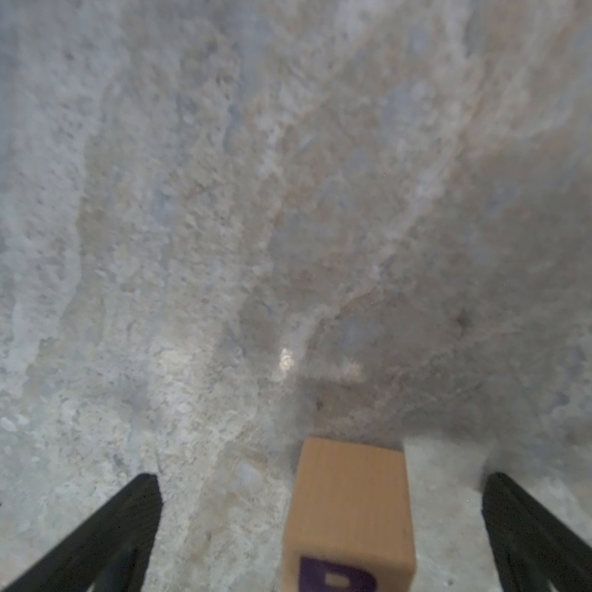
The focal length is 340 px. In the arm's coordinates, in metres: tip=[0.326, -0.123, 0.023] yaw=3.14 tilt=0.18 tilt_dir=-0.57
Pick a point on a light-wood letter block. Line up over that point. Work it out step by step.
Light-wood letter block: at (350, 505)
Where the gripper would land: (324, 485)
Gap right in the image ≈ 0.008 m
Gap up in the image ≈ 0.007 m, ignoring height (the point only appears below the landing spot because of the viewpoint)
Image right, in the arm's axes = (cos(yaw), sin(yaw)) = (cos(3.14), sin(3.14)) = (-1.000, 0.002)
Image up, in the arm's axes = (-sin(yaw), cos(yaw)) = (-0.002, -1.000)
Move = gap right × image right + gap up × image up = 0.008 × (-1.000, 0.002) + 0.007 × (-0.002, -1.000) = (-0.008, -0.007) m
Goal = tip + move = (0.326, -0.123) + (-0.008, -0.007) = (0.318, -0.130) m
Length of the move = √((-0.008)² + (-0.007)²) = 0.011 m
Lined up to begin with (within 0.02 m)? 0.011 < 0.02, so yes
